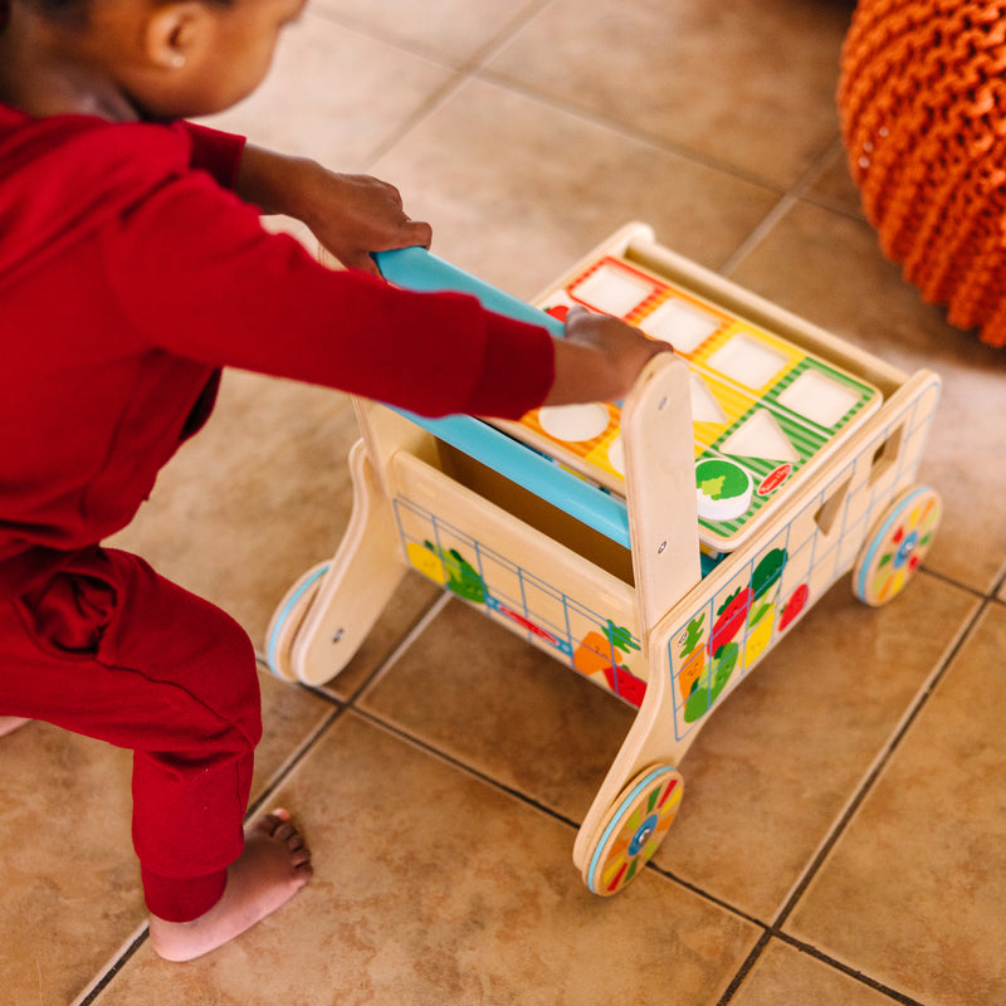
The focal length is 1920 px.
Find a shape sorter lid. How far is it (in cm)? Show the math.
Position in the image: (729, 399)
Edge pixels: (541, 304), (828, 452)
Span in the image = √((828 - 541)² + (452 - 304)²) = 323 px
Real span ≈ 19.3 cm
Depth = focal length · real span / span in the image = 1920 · 19.3 / 323 = 114.7 cm
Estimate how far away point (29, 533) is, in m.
0.959
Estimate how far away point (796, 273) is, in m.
1.541
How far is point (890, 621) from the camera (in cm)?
130.5
